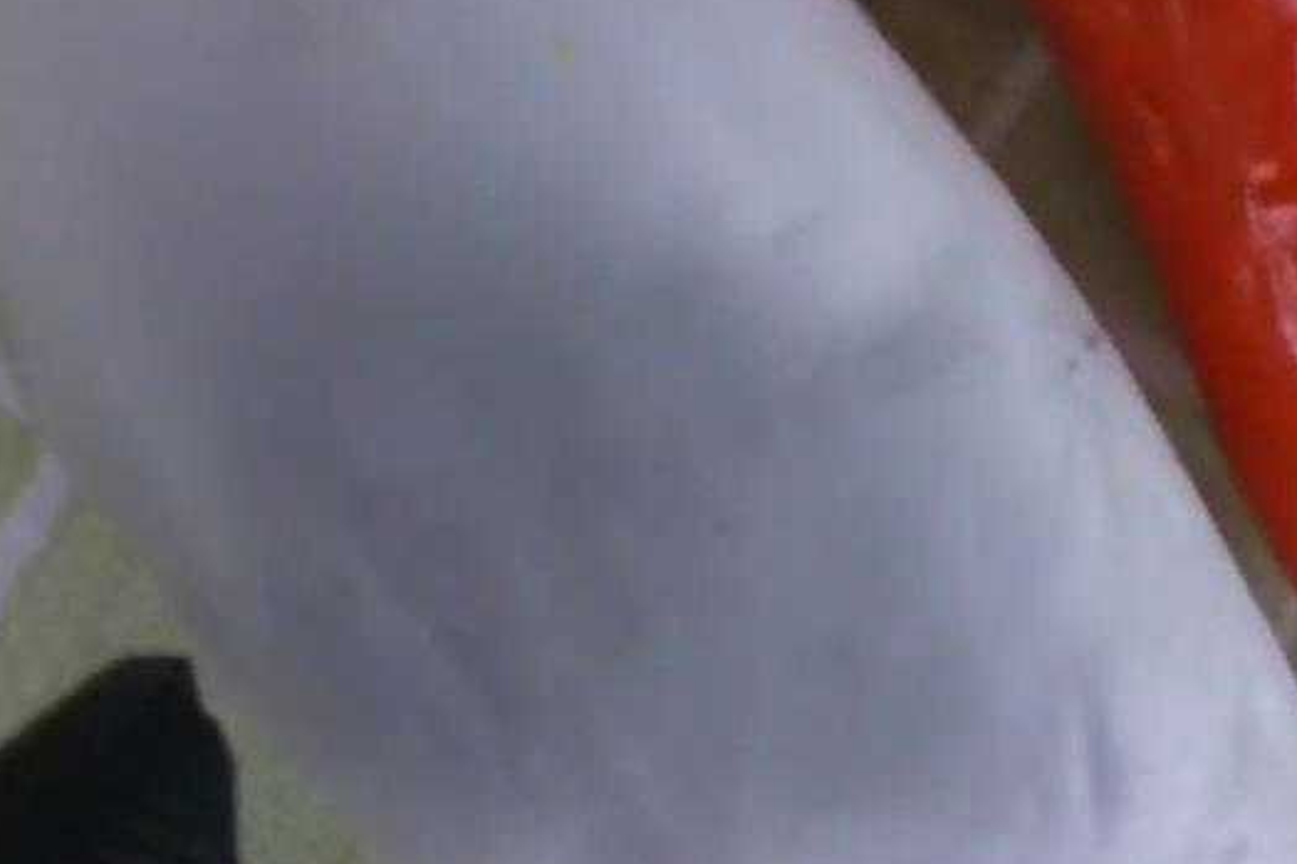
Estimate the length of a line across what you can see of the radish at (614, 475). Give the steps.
Actual size ≈ 5.1 cm
Opposite edges: (284, 743), (990, 171)
Apparent size = √((990 - 284)² + (743 - 171)²) = 909 px
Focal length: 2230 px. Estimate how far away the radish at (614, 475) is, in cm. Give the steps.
Distance = focal length · actual size / apparent size = 2230 · 5.1 / 909 = 12.5 cm
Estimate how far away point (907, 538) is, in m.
0.121
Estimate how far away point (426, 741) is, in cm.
12.1
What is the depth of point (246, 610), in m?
0.120
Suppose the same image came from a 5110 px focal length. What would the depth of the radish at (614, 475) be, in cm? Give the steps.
Distance = focal length · actual size / apparent size = 5110 · 5.1 / 909 = 28.7 cm
